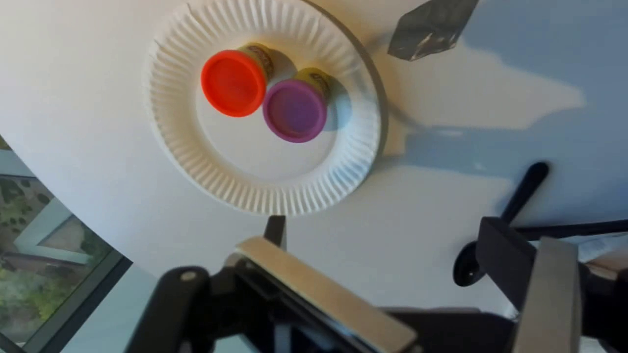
So which is further, the red-lidded yellow cup at <234, 82> or the ribbed paper plate at <275, 200>? Reply in plain English.
Answer: The ribbed paper plate lies farther out.
Would the black spoon at <521, 197> be farther from the viewpoint than the dark foil-like scrap at <433, 29>?
Answer: yes
Work out how far the surface at <67, 55> is from the camera's viewpoint. (in cm) Reply in plain English.
Answer: 35.0 cm, roughly.
Give me the range from the camera to the purple-lidded yellow cup at <296, 109>. (in cm) Reply in plain English.
Answer: That's 27.5 cm.
Estimate the camera's range to the surface at <558, 58>. (in cm) Reply in plain English.
Answer: I'd say 26.4 cm.
how much deeper in the frame is the surface at <73, 155> than the surface at <579, 177>
(in cm) Reply in plain English.
Answer: Just about 12.0 cm.
Report the depth value at the surface at <425, 322>. (in cm) Reply in plain English.
Answer: Around 8.7 cm.
